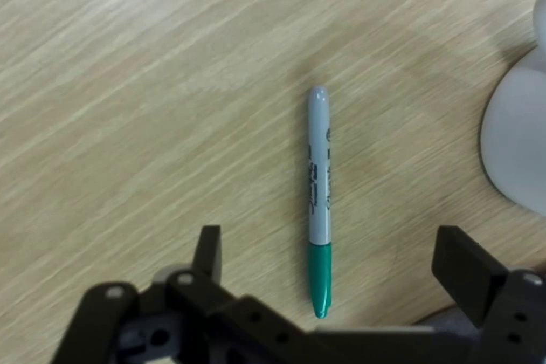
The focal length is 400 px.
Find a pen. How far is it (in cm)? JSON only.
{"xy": [319, 111], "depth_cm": 19.9}
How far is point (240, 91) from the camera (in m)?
0.199
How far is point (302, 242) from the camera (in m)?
0.229
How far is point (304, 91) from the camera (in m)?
0.203
